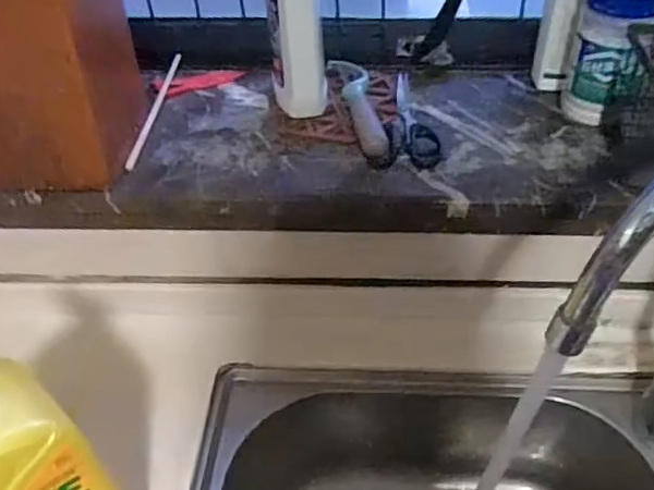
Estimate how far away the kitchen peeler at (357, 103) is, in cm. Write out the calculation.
Opposite edges: (341, 60), (385, 158)
Real span ≈ 10.0 cm
Span in the image = √((385 - 341)² + (158 - 60)²) = 107 px
Focal length ≈ 630 px
Distance = focal length · real span / span in the image = 630 · 10.0 / 107 = 58.9 cm
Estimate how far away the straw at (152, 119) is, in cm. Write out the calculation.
Opposite edges: (180, 53), (127, 171)
Real span ≈ 12.6 cm
Span in the image = √((180 - 127)² + (171 - 53)²) = 129 px
Distance = focal length · real span / span in the image = 630 · 12.6 / 129 = 61.5 cm
